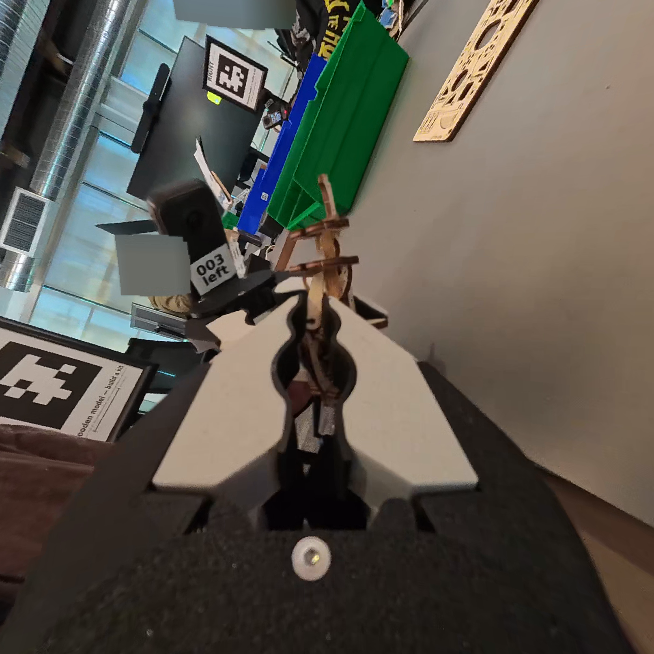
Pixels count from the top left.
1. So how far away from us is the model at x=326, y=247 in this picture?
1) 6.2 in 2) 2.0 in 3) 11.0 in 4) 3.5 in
1
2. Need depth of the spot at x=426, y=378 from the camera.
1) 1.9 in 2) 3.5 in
2
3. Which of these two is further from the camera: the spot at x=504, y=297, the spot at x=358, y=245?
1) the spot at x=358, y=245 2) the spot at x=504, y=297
1
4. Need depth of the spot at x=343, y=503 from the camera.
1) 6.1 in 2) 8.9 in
2
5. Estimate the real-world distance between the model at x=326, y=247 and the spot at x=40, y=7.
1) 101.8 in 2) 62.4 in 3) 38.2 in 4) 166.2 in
4
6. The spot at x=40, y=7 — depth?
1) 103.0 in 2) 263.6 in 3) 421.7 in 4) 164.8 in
1
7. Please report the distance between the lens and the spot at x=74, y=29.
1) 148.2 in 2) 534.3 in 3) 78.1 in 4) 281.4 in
1
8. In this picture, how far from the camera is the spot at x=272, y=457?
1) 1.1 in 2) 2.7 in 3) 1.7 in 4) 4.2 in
2
